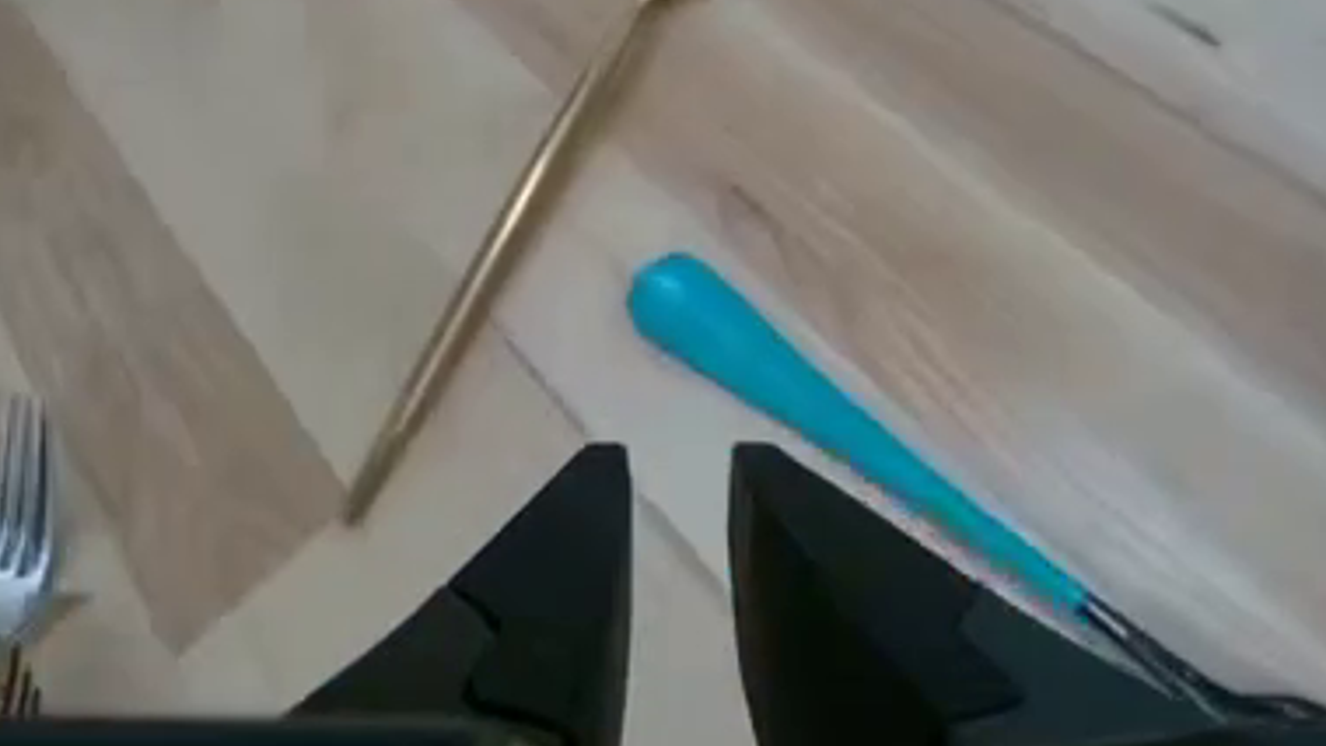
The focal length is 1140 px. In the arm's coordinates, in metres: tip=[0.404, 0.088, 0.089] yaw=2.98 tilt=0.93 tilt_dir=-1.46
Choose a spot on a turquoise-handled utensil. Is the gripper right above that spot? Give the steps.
Turquoise-handled utensil: at (841, 422)
Spot straight below the gripper: (829, 673)
Offset right in the image ≈ 0.006 m
Offset up in the image ≈ 0.042 m
Image right, in the arm's axes = (cos(yaw), sin(yaw)) = (cos(2.98), sin(2.98)) = (-0.987, 0.161)
Image up, in the arm's axes = (-sin(yaw), cos(yaw)) = (-0.161, -0.987)
Move = offset right * image right + offset up * image up = 0.006 * (-0.987, 0.161) + 0.042 * (-0.161, -0.987) = (-0.013, -0.040) m
New position = tip + move = (0.404, 0.088) + (-0.013, -0.040) = (0.391, 0.048) m
Length of the move = sqrt((-0.013)^2 + (-0.040)^2) = 0.042 m
Lined up (within 0.02 m)? 0.042 >= 0.02, so no
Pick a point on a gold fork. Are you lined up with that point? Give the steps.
Gold fork: at (575, 138)
Spot straight below the gripper: (829, 673)
Offset right in the image ≈ -0.042 m
Offset up in the image ≈ 0.114 m
Image right, in the arm's axes = (cos(yaw), sin(yaw)) = (cos(2.98), sin(2.98)) = (-0.987, 0.161)
Image up, in the arm's axes = (-sin(yaw), cos(yaw)) = (-0.161, -0.987)
Move = offset right * image right + offset up * image up = -0.042 * (-0.987, 0.161) + 0.114 * (-0.161, -0.987) = (0.023, -0.119) m
New position = tip + move = (0.404, 0.088) + (0.023, -0.119) = (0.427, -0.031) m
Length of the move = sqrt(0.023^2 + (-0.119)^2) = 0.121 m
Lined up (within 0.02 m)? 0.121 >= 0.02, so no
